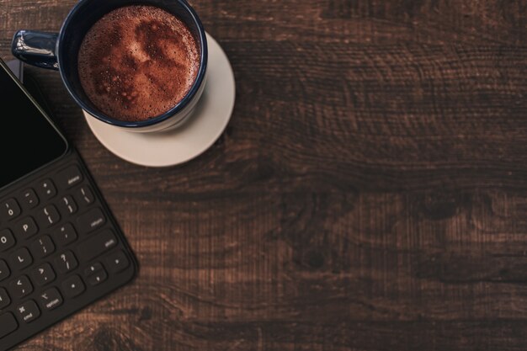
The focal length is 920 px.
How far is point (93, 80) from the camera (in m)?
0.672
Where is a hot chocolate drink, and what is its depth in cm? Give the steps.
Location: (138, 62)
Endpoints: (82, 87), (194, 39)
Span in the image = √((194 - 82)² + (87 - 39)²) = 122 px
Physical span ≈ 8.9 cm
Depth = focal length · physical span / span in the image = 920 · 8.9 / 122 = 67.1 cm
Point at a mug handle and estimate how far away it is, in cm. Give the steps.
Location: (35, 48)
Endpoints: (13, 39), (55, 56)
Span in the image = √((55 - 13)² + (56 - 39)²) = 45 px
Physical span ≈ 3.3 cm
Depth = focal length · physical span / span in the image = 920 · 3.3 / 45 = 67.5 cm
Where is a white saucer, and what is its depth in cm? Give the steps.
Location: (185, 133)
Endpoints: (123, 158), (234, 87)
Span in the image = √((234 - 123)² + (158 - 87)²) = 132 px
Physical span ≈ 10.2 cm
Depth = focal length · physical span / span in the image = 920 · 10.2 / 132 = 71.1 cm
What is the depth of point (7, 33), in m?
0.732
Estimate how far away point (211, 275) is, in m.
0.721
